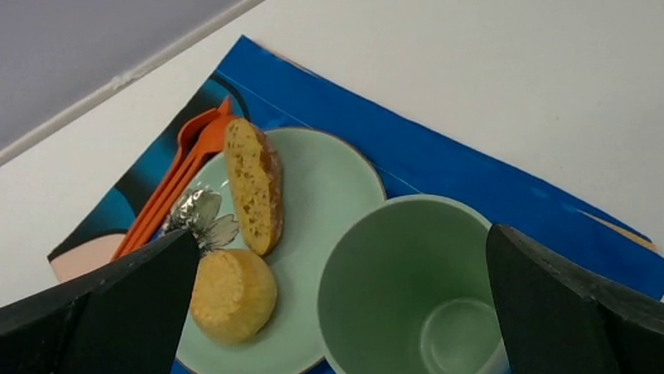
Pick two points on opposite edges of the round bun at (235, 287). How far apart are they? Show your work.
Real size ≈ 6.1 cm
Endpoints: (225, 342), (243, 250)
Size in pixels = √((243 − 225)² + (342 − 250)²) = 94 px
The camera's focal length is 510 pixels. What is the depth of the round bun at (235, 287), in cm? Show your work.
Distance = focal length × real size / size in pixels = 510 × 6.1 / 94 = 33.1 cm
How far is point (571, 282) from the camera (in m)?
0.094
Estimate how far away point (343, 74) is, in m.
0.443
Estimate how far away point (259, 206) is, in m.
0.365
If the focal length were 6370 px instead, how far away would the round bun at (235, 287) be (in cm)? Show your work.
Distance = focal length × real size / size in pixels = 6370 × 6.1 / 94 = 413.4 cm
